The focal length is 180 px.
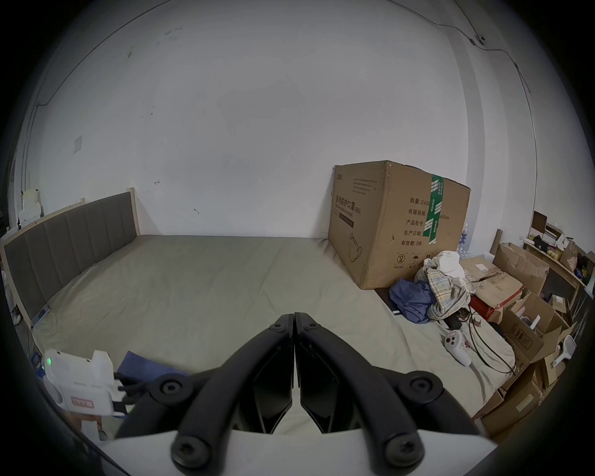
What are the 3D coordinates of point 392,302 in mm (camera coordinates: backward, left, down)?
(-577, -358, 242)

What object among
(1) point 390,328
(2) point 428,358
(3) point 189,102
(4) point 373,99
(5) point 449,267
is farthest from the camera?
(4) point 373,99

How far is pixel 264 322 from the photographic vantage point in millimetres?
478

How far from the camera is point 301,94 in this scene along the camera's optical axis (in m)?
0.886

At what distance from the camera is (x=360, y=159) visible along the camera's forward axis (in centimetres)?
107.0

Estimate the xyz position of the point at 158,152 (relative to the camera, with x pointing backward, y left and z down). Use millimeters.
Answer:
(-901, 998, -618)

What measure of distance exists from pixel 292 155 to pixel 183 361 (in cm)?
113.2

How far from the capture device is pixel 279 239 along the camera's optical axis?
44.59 inches

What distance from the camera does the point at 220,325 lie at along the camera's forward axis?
442 millimetres

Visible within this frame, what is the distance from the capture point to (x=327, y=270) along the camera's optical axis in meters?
0.803

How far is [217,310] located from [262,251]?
477 millimetres

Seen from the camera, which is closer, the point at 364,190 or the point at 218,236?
the point at 364,190

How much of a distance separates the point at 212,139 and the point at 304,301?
1.091 meters

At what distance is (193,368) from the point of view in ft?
0.962

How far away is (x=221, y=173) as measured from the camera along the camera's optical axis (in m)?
1.025

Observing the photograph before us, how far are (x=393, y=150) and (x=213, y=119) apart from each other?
1.257 meters

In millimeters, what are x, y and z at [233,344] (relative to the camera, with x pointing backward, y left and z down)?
(-388, 168, 277)

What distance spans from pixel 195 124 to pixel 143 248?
2.876 ft

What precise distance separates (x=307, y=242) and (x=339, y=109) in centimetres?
91.6

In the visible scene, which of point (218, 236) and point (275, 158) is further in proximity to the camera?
point (218, 236)

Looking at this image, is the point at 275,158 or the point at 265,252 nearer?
the point at 265,252

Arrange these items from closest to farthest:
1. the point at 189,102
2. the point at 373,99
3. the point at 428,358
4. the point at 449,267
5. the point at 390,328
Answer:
the point at 428,358 → the point at 390,328 → the point at 449,267 → the point at 189,102 → the point at 373,99

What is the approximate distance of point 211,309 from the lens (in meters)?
0.499
